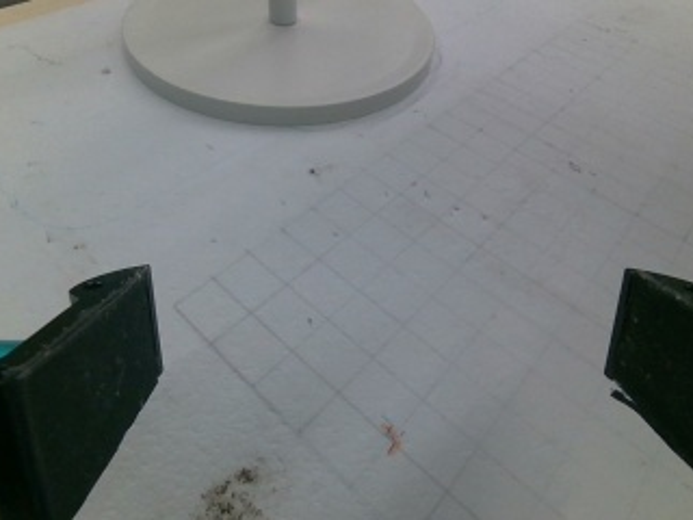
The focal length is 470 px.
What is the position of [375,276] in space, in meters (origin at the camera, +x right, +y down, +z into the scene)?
(0.013, 0.007, 0.204)

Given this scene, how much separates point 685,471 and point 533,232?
11.1 cm

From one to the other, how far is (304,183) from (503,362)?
125 mm

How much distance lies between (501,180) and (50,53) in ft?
0.942

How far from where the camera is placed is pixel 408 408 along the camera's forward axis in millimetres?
168

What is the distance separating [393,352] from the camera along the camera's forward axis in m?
0.182

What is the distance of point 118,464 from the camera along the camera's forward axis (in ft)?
0.484

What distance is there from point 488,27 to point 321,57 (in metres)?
0.152

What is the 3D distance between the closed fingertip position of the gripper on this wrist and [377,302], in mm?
83

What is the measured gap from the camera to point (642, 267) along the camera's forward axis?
8.71 inches

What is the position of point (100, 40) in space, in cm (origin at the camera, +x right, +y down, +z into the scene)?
(-16.3, -14.6, 30.6)

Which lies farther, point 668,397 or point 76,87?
point 76,87

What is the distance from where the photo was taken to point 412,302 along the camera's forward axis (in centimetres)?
19.7

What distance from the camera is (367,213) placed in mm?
227

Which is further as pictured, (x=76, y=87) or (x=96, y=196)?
(x=76, y=87)

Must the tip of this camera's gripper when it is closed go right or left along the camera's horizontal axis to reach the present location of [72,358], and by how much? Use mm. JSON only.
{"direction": "left", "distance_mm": 46}

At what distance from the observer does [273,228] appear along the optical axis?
21.6 centimetres

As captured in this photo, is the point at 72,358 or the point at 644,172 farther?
the point at 644,172

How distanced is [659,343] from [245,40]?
292mm

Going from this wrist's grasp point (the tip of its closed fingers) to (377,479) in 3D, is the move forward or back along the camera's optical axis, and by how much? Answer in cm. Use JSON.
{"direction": "forward", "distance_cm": 3.9}

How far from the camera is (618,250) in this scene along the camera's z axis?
0.226 m

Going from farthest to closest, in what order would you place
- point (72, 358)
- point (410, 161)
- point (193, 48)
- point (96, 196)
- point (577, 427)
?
point (193, 48)
point (410, 161)
point (96, 196)
point (577, 427)
point (72, 358)

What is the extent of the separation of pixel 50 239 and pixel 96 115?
0.296 ft

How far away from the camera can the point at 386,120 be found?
276mm

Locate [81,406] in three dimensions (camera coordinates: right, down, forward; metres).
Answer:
(-0.039, 0.021, 0.068)

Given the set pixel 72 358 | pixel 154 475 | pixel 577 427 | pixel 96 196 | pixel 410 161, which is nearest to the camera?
pixel 72 358

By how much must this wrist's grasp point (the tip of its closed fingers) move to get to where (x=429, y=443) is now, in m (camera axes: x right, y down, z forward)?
(0.021, 0.055, 0.048)
